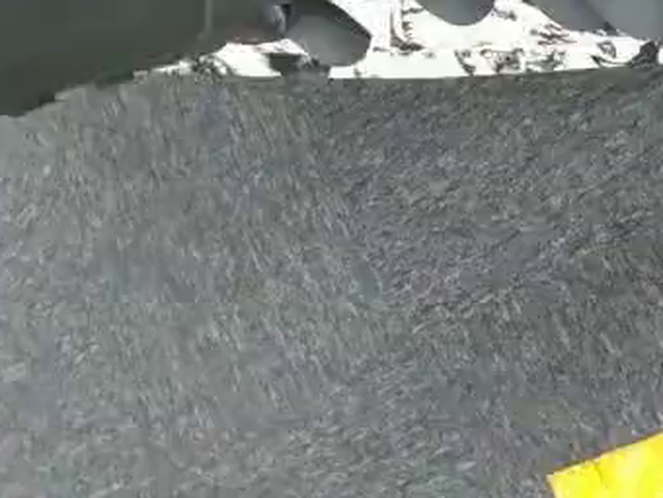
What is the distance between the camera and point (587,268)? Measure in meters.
Looks like 0.501 m.
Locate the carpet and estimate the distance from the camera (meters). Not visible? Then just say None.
(412,317), 0.573 m
